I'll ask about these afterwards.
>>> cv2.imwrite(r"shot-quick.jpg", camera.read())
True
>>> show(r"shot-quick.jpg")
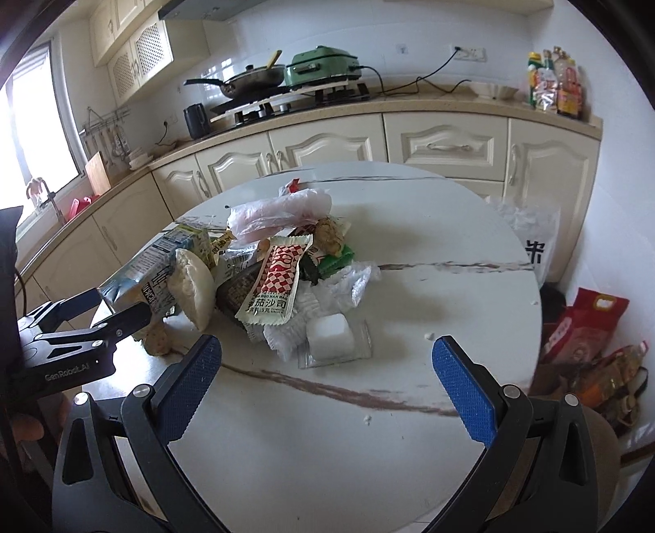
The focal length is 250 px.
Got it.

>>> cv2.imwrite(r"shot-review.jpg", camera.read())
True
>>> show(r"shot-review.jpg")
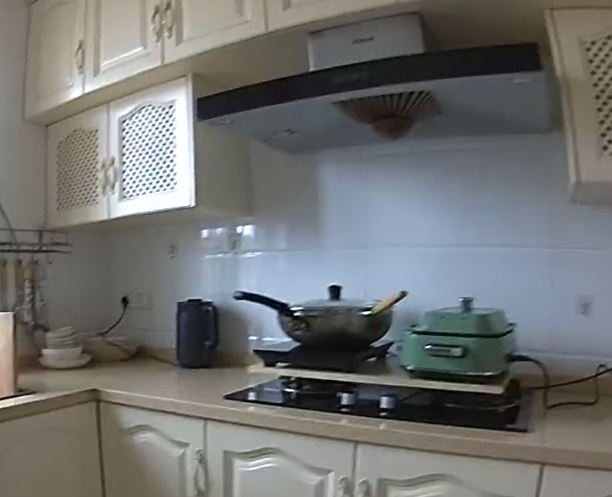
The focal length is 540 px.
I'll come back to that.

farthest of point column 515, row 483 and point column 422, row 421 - Point column 422, row 421
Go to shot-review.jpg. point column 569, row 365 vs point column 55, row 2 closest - Point column 569, row 365
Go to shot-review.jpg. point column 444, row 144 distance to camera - 161 centimetres
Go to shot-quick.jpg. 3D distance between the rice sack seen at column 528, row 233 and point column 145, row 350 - 96 centimetres
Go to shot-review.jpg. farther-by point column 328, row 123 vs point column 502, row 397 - 28 centimetres
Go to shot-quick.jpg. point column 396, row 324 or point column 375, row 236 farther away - Point column 375, row 236
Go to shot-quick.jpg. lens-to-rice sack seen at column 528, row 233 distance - 63 centimetres
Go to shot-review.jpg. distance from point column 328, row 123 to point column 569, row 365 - 95 centimetres
